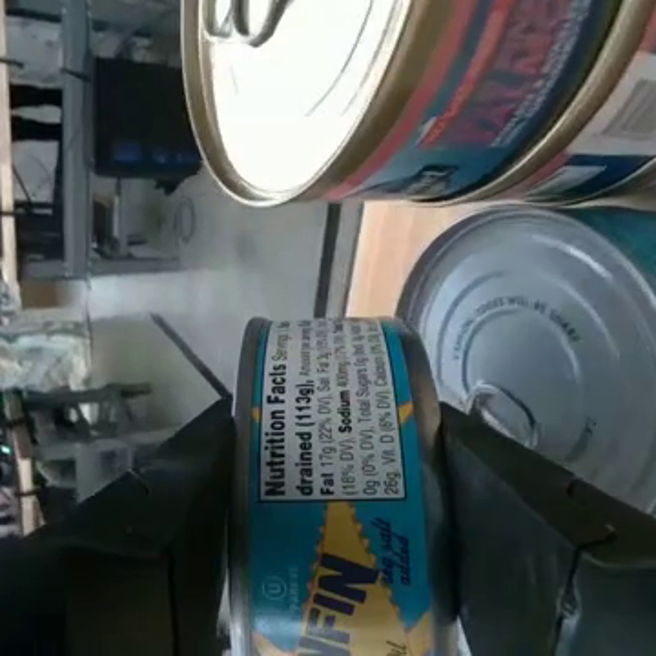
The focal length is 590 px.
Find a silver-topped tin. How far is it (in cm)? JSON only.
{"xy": [598, 365], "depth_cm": 11.4}
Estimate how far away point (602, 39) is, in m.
0.091
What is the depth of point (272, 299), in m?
2.253
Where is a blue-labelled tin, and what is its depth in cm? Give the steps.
Location: (328, 474)
Edges: (235, 487), (447, 487)
Size in the image = 447 - 235 = 212 px
Actual size: about 3.1 cm
Distance from the camera = focal length * actual size / size in the image = 590 * 3.1 / 212 = 8.6 cm
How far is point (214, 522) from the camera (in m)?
0.078
